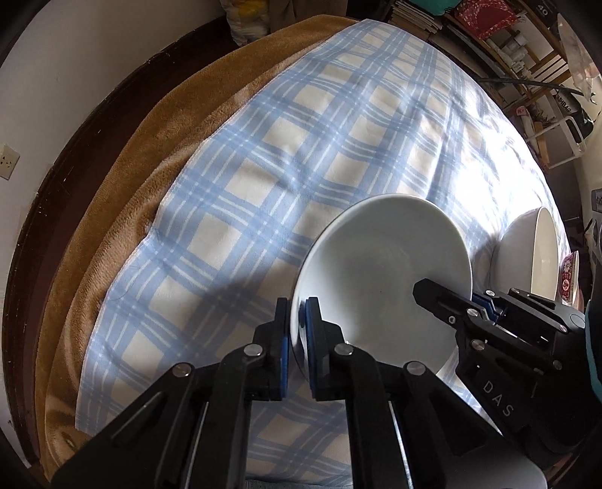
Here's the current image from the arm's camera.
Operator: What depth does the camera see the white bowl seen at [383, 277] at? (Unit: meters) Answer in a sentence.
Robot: The distance between the lens and the white bowl seen at [383, 277] is 0.147 m.
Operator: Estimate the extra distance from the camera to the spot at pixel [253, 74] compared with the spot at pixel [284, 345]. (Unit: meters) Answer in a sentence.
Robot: Compared with the spot at pixel [284, 345], the spot at pixel [253, 74] is farther from the lens by 0.160 m.
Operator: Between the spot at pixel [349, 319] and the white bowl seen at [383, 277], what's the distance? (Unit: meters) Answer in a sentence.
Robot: The spot at pixel [349, 319] and the white bowl seen at [383, 277] sit about 0.036 m from each other.
